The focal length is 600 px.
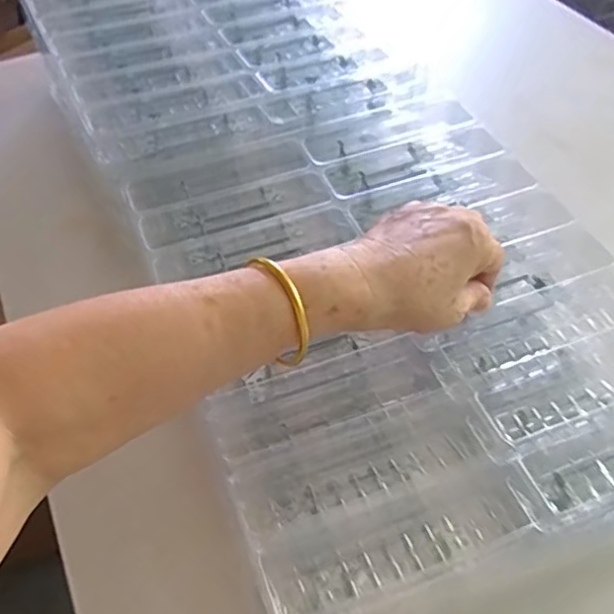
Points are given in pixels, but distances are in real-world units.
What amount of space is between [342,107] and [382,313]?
343mm

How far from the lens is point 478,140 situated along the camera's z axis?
1.982ft

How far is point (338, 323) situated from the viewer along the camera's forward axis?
35.1cm

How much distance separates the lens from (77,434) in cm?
31.5

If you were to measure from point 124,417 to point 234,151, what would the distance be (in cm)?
34.7

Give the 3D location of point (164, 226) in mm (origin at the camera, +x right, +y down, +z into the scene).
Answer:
(-129, -68, 558)

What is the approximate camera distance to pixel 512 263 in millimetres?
513

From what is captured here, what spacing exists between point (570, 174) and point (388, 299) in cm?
47.5

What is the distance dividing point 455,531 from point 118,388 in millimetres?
227

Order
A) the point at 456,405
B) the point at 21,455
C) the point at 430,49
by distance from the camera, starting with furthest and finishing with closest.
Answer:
the point at 430,49
the point at 456,405
the point at 21,455

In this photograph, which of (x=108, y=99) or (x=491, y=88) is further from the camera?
(x=491, y=88)

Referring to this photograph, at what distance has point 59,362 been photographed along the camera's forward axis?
11.89 inches

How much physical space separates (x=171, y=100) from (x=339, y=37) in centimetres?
22.9

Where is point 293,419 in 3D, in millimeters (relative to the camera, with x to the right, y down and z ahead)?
(-10, 82, 420)

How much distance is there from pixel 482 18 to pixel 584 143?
0.26 metres

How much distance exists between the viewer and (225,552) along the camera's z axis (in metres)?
0.42

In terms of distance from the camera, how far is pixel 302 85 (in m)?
0.63

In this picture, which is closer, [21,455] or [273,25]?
[21,455]

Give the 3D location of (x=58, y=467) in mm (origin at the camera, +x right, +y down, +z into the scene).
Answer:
(-141, 92, 329)

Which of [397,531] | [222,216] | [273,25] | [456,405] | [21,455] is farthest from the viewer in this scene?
[273,25]

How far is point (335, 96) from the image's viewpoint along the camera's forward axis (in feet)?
2.09

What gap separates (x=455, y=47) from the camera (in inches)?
33.18

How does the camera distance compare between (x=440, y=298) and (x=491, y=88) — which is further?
(x=491, y=88)
